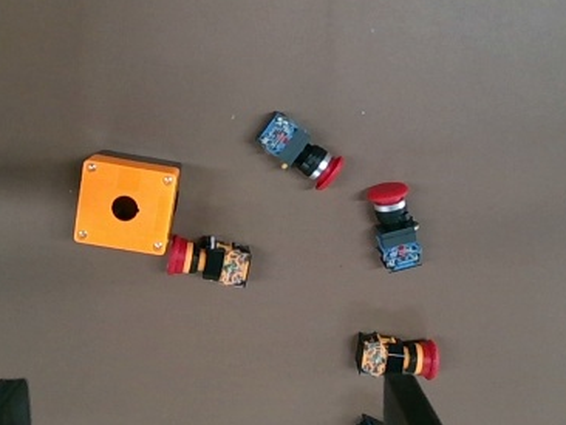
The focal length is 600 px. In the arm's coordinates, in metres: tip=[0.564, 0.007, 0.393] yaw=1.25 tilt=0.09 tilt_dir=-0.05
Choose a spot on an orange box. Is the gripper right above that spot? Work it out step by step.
Orange box: at (127, 195)
Going straight down, the gripper lands at: (226, 155)
Error right in the image ≈ -0.082 m
Error up in the image ≈ -0.022 m
Image right, in the arm's axes = (cos(yaw), sin(yaw)) = (cos(1.25), sin(1.25)) = (0.315, 0.949)
Image up, in the arm's axes = (-sin(yaw), cos(yaw)) = (-0.949, 0.315)
Move = error right × image right + error up × image up = -0.082 × (0.315, 0.949) + (-0.022) × (-0.949, 0.315) = (-0.005, -0.085) m
Target = tip + move = (0.564, 0.007) + (-0.005, -0.085) = (0.559, -0.078) m
Distance to move = √((-0.005)² + (-0.085)²) = 0.085 m
Lined up (within 0.02 m)? 0.085 ≥ 0.02, so no
